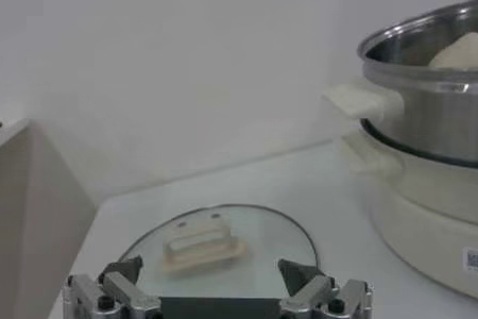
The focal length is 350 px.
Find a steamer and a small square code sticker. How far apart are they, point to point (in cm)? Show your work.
Steamer: at (451, 210), depth: about 29.4 cm
Small square code sticker: at (475, 262), depth: about 29.9 cm
Difference across the image: about 5.1 cm
Depth difference = 29.9 - 29.4 = 0.5 cm
Distance = sqrt(difference across the image^2 + depth difference^2) = sqrt(5.1^2 + 0.5^2) = 5.1 cm
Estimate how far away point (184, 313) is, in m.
0.154
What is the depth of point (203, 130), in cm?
66.1
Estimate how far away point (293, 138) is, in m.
0.663
